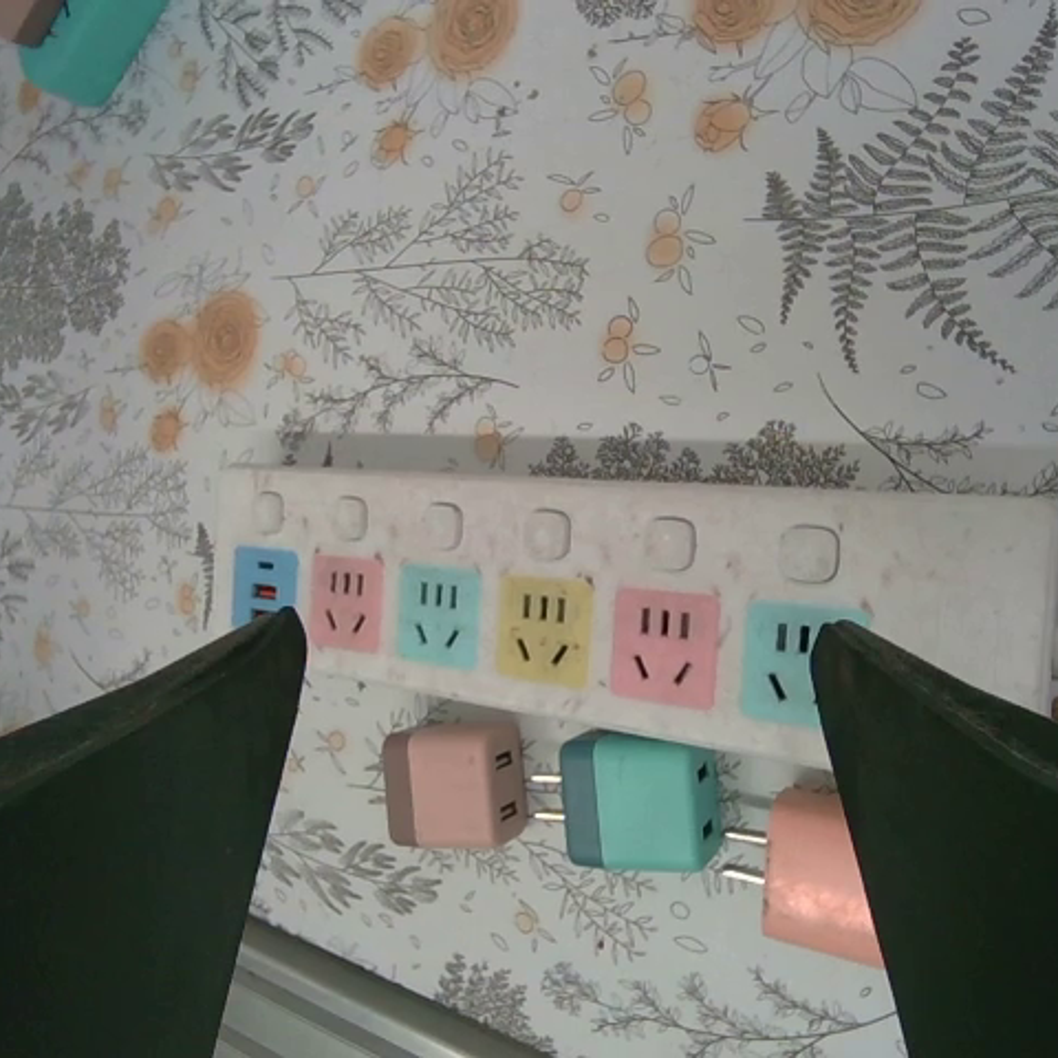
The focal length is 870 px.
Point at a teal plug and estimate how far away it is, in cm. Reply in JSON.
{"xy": [638, 794], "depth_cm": 26.9}
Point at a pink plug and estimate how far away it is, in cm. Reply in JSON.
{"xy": [457, 794], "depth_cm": 30.1}
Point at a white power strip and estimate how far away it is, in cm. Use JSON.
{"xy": [657, 611], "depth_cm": 26.3}
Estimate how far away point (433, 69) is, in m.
0.342
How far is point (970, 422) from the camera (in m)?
0.250
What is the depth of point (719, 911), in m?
0.283
